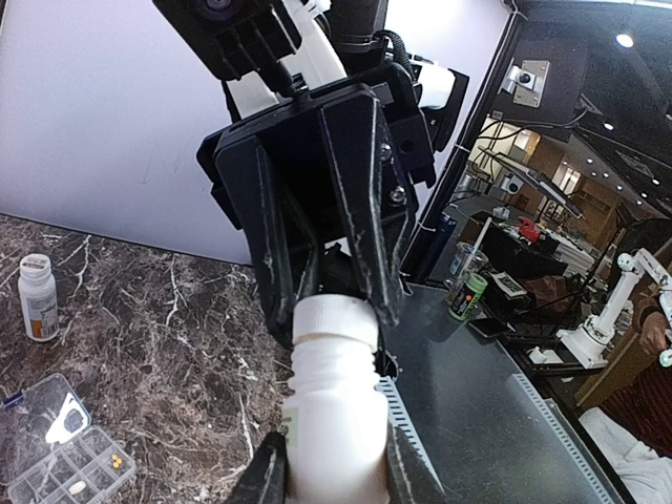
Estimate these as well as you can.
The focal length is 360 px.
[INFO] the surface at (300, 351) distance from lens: 4 inches
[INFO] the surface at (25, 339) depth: 13 inches
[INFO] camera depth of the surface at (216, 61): 4 inches
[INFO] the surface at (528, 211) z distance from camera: 169 inches
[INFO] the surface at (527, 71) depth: 26 inches
